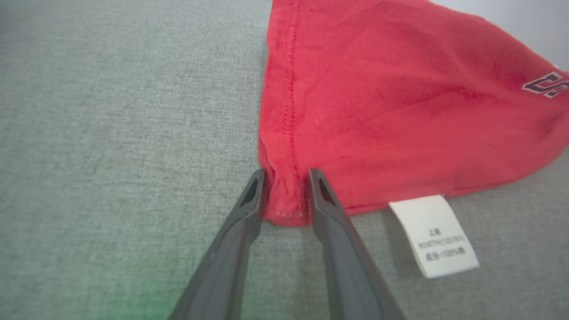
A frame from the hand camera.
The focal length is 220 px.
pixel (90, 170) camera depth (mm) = 91
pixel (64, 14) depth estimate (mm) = 147
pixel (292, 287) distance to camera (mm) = 84
